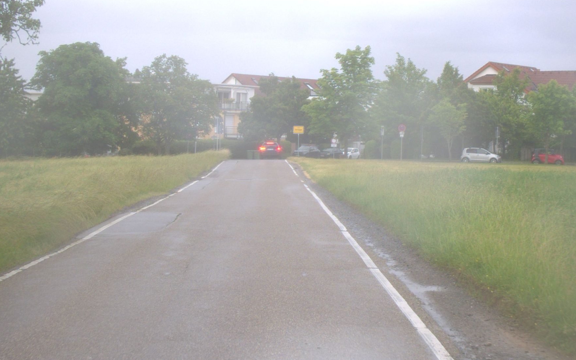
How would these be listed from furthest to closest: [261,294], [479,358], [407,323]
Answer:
[261,294], [407,323], [479,358]

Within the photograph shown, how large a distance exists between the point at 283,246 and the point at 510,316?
655 cm

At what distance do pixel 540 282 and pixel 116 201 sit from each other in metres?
14.2

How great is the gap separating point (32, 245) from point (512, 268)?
316 inches

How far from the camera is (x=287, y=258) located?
15157 millimetres

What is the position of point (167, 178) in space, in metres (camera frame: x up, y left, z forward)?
(0.05, 4.15, 38.56)

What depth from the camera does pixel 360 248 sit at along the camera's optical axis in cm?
1650

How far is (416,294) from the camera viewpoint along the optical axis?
39.2 feet

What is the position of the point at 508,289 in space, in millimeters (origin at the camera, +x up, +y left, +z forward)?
(-1075, -2174, 11118)

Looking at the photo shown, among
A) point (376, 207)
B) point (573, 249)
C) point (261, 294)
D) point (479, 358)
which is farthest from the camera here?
point (376, 207)

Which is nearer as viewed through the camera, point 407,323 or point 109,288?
point 407,323

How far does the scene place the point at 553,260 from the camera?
11.6 meters

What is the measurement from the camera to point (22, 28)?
63.8 ft

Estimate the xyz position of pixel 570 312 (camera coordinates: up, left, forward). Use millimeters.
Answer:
(-1067, -2289, 9133)

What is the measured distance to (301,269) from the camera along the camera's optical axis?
542 inches

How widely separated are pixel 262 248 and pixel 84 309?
6004 mm

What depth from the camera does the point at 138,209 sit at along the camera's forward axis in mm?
26288

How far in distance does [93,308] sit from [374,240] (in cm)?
844

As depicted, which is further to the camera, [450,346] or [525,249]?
[525,249]

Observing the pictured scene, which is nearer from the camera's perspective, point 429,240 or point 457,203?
point 429,240

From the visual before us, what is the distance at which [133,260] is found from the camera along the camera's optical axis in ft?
47.1

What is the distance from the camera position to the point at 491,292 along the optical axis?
38.2ft

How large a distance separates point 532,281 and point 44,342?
4.87 meters
